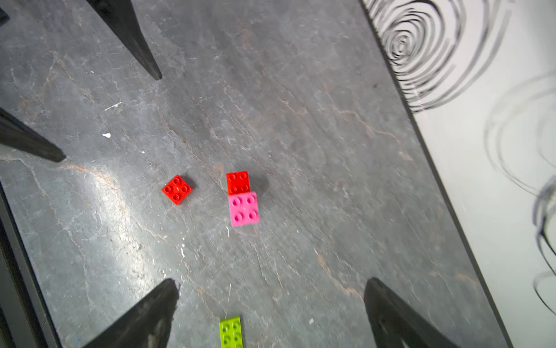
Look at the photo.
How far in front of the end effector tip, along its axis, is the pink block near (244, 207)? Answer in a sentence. That'd be 118 mm.
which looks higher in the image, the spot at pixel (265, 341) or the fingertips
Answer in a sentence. In the image, the fingertips appear higher than the spot at pixel (265, 341).
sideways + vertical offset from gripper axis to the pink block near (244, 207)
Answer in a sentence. Go 34 mm left and 42 mm down.
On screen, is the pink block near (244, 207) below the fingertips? No.
